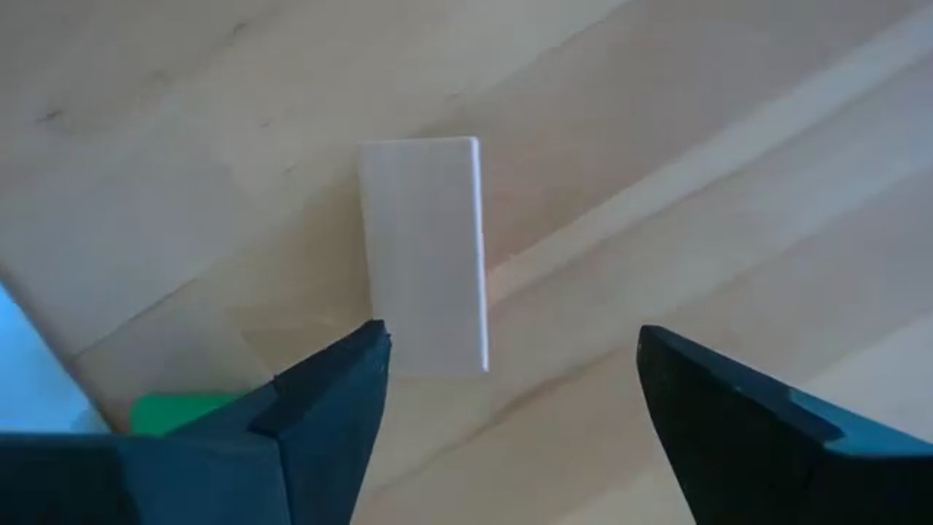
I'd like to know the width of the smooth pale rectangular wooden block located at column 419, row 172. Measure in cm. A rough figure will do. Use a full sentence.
Side to side, the width of the smooth pale rectangular wooden block located at column 419, row 172 is about 3 cm.
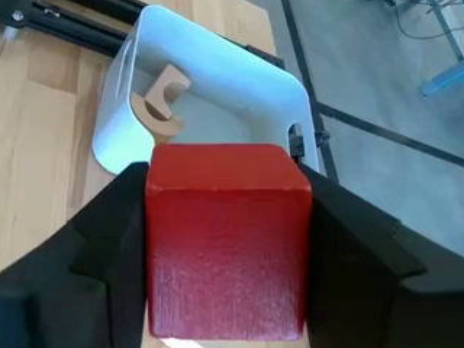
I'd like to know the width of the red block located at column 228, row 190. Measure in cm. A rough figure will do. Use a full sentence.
Side to side, the width of the red block located at column 228, row 190 is about 3 cm.
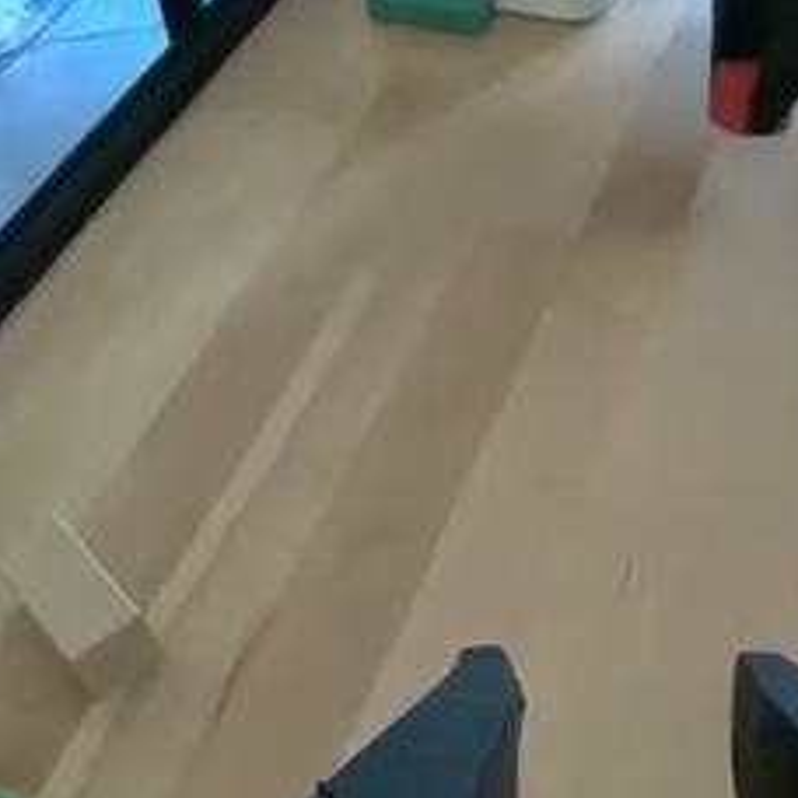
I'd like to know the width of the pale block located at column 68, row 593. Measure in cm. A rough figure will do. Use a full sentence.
Side to side, the width of the pale block located at column 68, row 593 is about 3 cm.
